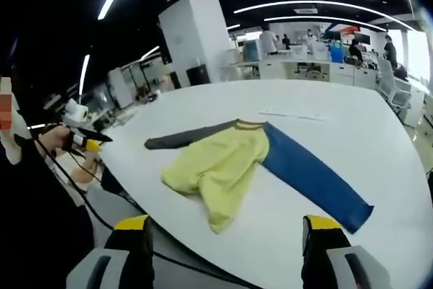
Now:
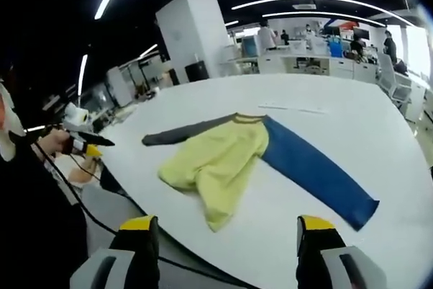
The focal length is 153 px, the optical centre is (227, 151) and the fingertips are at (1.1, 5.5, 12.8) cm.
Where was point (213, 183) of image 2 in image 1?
[216, 188]
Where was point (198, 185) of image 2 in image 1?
[201, 190]
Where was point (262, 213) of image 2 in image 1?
[262, 217]
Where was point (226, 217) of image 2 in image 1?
[228, 220]
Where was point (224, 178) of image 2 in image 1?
[226, 183]
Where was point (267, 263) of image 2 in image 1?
[268, 264]
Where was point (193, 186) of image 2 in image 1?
[196, 190]
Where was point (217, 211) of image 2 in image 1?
[219, 214]
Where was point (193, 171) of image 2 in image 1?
[196, 176]
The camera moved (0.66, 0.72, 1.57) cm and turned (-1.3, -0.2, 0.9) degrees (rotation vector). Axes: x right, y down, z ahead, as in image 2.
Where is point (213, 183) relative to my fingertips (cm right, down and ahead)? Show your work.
Same point in image 1: (216, 188)
Lens distortion: small
With the camera's turn undone = (216, 188) rotated by (1.3, 0.2, -0.9) degrees = (217, 184)
Disparity in x = 217 - 213 = 4 px, too small to triangulate
Depth ~ 34.0 cm
Right of the camera = (x - centre x) * depth / focal length = (213 - 227) * 34.0 / 153 = -3.1 cm
Down from the camera = (y - centre y) * depth / focal length = (183 - 151) * 34.0 / 153 = 7.1 cm
Offset = (right, down, depth) - fingertips = (-3.1, 7.1, 34.0) - (1.1, 5.5, 12.8) = (-4.2, 1.6, 21.2) cm
Between the fingers? no
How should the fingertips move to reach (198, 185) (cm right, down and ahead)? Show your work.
Same point in image 1: (201, 190)
Lens distortion: small
With the camera's turn undone = (201, 190) rotated by (1.3, 0.2, -0.9) degrees = (202, 187)
Disparity in x = 202 - 198 = 4 px, too small to triangulate
Depth ~ 32.9 cm
Right of the camera ~ -6.4 cm
Down from the camera ~ 7.5 cm
Offset = (right, down, depth) - fingertips = (-6.4, 7.5, 32.9) - (1.1, 5.5, 12.8) = (-7.5, 2.0, 20.1) cm
Between the fingers? no
